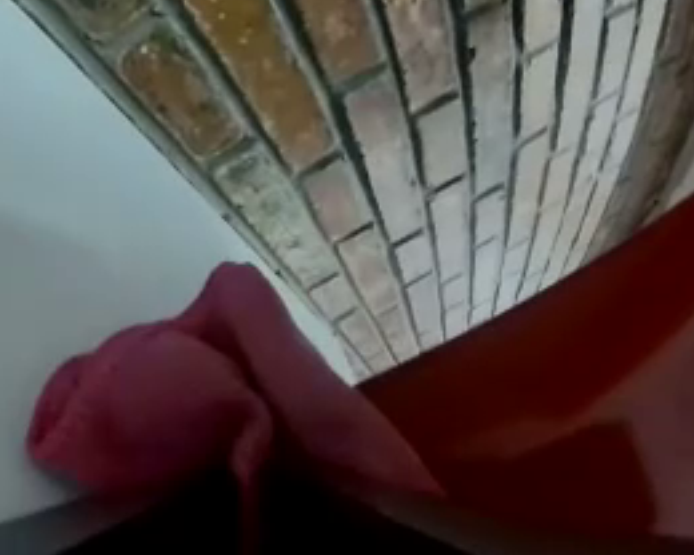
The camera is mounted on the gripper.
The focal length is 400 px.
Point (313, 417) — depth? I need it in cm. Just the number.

11

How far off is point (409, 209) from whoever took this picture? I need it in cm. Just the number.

47

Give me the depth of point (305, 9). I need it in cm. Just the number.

23

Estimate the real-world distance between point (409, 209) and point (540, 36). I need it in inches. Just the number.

9

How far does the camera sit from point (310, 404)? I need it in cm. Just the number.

11

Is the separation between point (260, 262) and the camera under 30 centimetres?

No.

